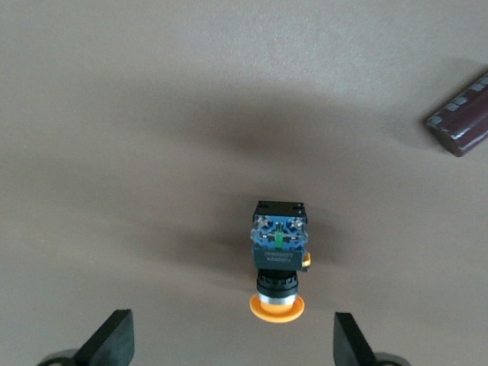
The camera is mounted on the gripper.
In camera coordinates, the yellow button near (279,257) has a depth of 22 centimetres.
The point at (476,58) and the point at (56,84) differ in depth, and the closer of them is the point at (476,58).
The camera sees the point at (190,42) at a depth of 22 centimetres.
